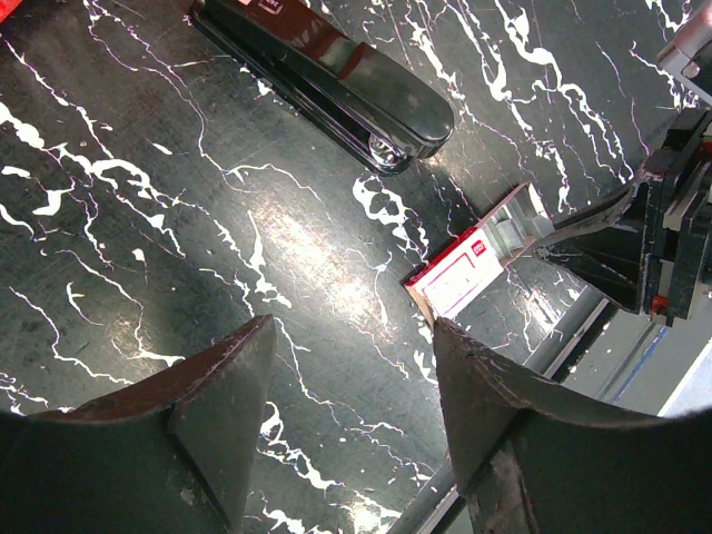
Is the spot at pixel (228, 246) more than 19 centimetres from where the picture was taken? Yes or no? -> yes
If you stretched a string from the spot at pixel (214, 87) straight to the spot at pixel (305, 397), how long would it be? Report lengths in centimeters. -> 19.6 centimetres
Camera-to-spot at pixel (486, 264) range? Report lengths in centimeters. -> 31.2 centimetres
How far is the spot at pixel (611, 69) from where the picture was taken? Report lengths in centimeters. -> 35.2 centimetres
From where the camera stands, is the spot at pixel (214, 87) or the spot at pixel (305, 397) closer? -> the spot at pixel (214, 87)
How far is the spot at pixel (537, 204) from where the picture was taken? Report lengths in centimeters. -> 32.4 centimetres
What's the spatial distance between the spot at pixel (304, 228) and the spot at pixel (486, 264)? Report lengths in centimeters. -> 13.4 centimetres
